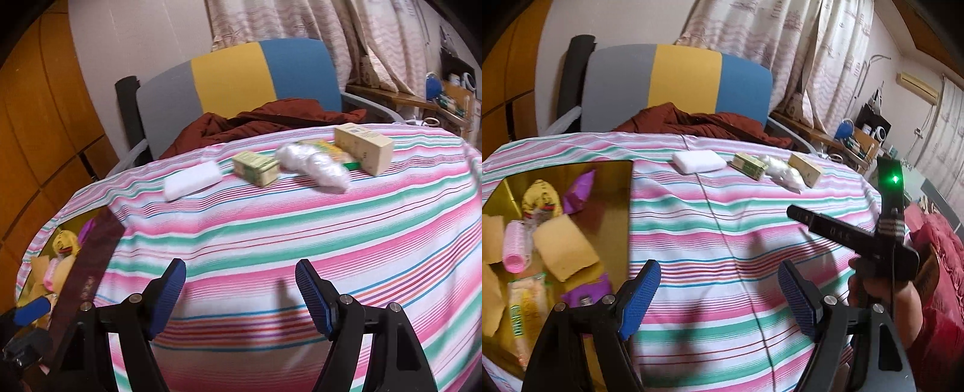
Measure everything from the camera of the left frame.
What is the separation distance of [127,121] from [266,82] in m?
0.887

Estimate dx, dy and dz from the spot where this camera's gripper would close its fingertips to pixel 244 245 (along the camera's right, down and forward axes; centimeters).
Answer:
(0.4, -0.2, 5.7)

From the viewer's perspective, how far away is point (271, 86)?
0.767 meters

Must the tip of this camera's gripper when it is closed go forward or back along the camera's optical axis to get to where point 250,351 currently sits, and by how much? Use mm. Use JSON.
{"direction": "back", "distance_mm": 21}

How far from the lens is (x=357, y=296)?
11.7cm

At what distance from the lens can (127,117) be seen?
93.2 cm

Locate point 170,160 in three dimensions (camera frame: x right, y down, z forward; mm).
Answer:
(-177, -130, 442)

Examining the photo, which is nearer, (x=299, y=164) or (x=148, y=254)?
(x=148, y=254)

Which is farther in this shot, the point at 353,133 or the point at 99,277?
the point at 353,133

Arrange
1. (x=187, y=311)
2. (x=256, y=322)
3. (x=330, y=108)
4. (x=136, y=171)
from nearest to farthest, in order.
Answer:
(x=256, y=322), (x=187, y=311), (x=136, y=171), (x=330, y=108)

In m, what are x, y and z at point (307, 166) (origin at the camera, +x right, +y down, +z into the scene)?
(0.086, -0.057, 0.220)

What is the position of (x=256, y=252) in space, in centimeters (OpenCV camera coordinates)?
(1.6, 4.0, 17.6)

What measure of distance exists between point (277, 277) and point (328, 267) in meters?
0.047

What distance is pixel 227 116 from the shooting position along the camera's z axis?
0.858m

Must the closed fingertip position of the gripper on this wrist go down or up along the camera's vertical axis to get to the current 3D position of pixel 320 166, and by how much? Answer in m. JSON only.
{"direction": "up", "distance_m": 0.091}

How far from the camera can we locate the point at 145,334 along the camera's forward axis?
5.5 centimetres

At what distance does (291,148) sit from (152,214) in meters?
0.233

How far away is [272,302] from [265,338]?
0.031 m

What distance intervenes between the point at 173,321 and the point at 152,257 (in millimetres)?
88

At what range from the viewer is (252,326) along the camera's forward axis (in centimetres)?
12.3

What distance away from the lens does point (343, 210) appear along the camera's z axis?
18.9 cm

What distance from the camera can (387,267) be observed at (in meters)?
0.124

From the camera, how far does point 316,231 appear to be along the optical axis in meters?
0.177

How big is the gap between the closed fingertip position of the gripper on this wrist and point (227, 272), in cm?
4.5

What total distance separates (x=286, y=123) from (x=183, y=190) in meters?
0.376

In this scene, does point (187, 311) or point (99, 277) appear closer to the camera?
point (187, 311)

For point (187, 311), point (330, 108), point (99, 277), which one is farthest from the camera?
point (330, 108)
